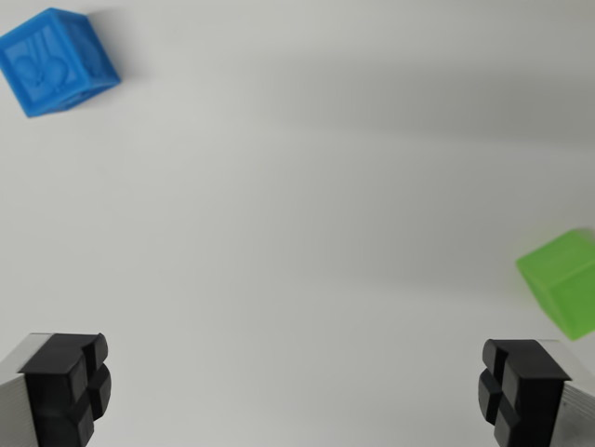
The camera sees point (x=220, y=71) at a depth of 14.2 inches.
From the lens, point (x=565, y=173) is about 14.7 inches away.
Point (x=220, y=71) and point (x=451, y=234) sit about 8.9 inches from each other.
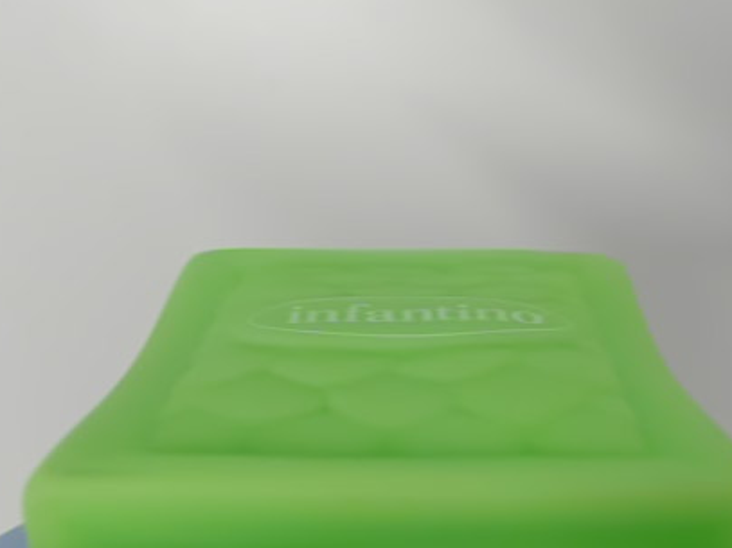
The camera sees point (x=200, y=164) at a depth of 9.3 inches.
From the lens, point (x=405, y=232) is about 9.3 inches away.
Point (x=177, y=178) and point (x=497, y=6) sit about 3.6 inches from each other.
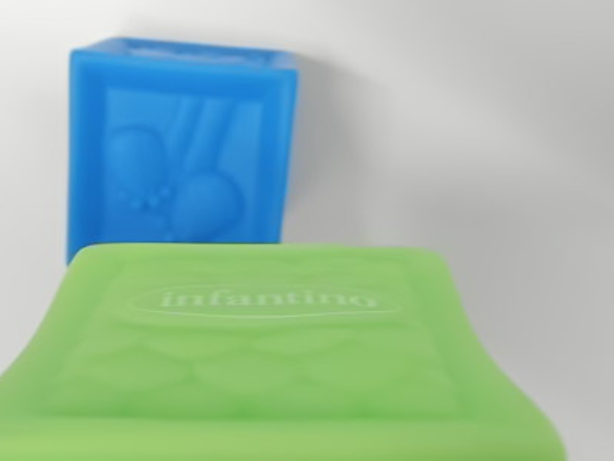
The camera sees point (x=504, y=340) at a depth of 10.0 inches.
From the lens, point (x=70, y=88) is about 7.0 inches away.
Point (x=310, y=238) and point (x=70, y=88) sit about 3.7 inches from each other.
